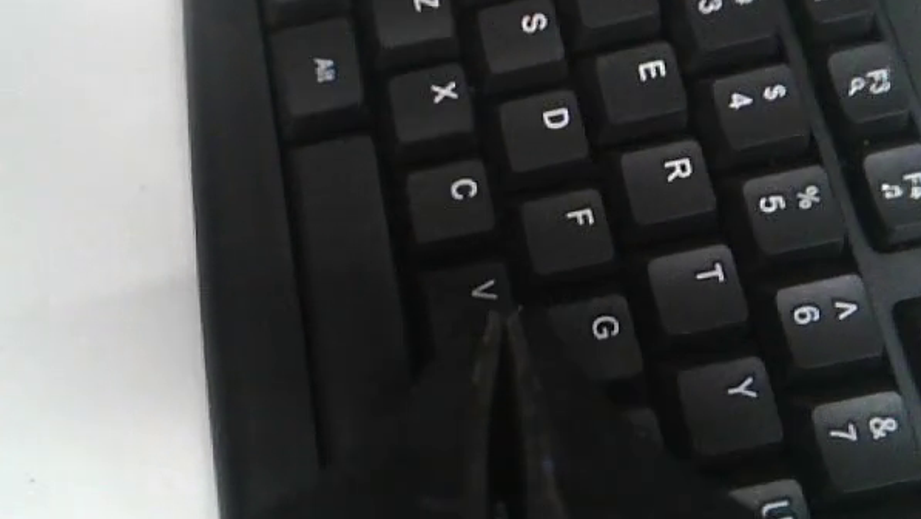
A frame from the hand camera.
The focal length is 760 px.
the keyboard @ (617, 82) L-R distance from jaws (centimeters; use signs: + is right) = 2
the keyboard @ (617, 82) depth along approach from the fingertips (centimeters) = 3
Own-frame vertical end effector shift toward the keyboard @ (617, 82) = up
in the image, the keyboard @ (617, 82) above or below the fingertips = above
